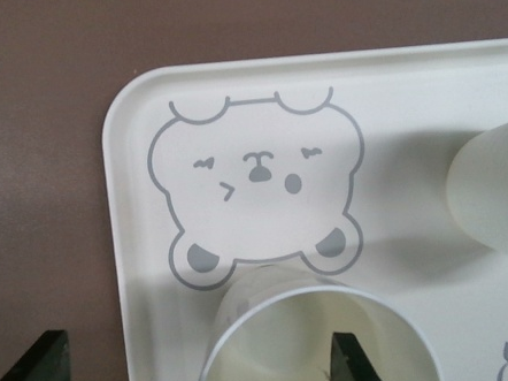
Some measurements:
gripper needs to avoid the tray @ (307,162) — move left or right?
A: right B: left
B
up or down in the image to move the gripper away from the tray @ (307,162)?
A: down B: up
A
